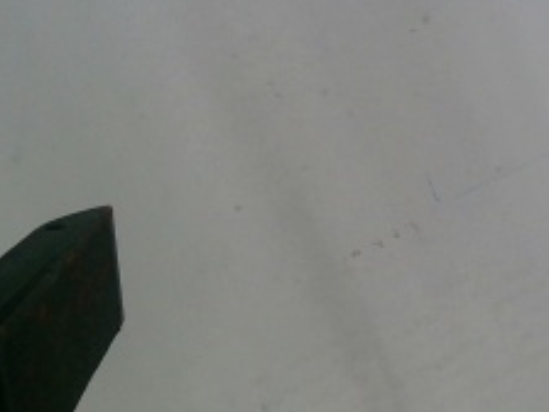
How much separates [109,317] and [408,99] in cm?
18.6

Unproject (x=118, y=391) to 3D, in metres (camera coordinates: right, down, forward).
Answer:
(-0.071, 0.084, 0.246)

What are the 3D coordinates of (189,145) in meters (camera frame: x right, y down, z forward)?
(-0.038, -0.027, 0.241)

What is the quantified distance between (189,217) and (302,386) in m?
0.094

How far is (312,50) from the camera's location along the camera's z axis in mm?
240

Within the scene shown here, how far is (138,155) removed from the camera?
0.241m

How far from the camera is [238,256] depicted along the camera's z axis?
0.801ft

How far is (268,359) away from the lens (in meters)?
0.247

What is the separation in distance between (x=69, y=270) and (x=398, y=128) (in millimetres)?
191

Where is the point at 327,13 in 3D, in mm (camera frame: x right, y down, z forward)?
(24, -87, 239)

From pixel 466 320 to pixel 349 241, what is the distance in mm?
68

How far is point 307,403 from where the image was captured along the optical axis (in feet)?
0.814

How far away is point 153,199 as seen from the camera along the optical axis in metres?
0.242

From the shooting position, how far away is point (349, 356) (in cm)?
24.8

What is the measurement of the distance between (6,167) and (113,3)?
87mm

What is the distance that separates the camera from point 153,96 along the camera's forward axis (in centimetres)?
23.9

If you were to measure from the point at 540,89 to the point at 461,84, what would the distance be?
0.038m

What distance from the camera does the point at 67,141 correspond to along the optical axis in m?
0.239
